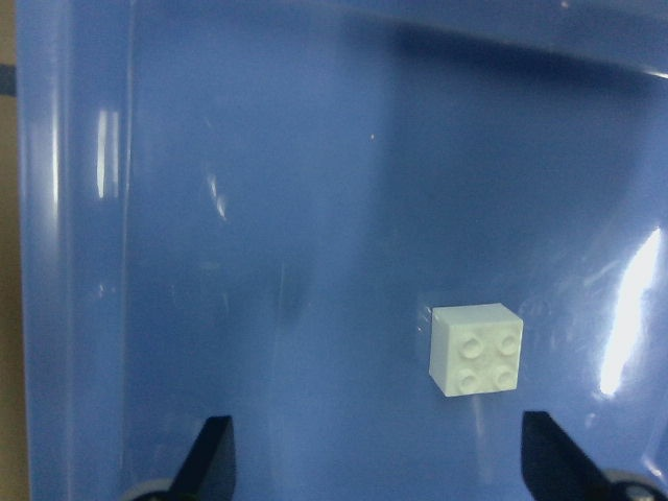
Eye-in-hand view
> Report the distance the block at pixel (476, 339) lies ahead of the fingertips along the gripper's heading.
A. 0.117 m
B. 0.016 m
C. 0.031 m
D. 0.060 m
C
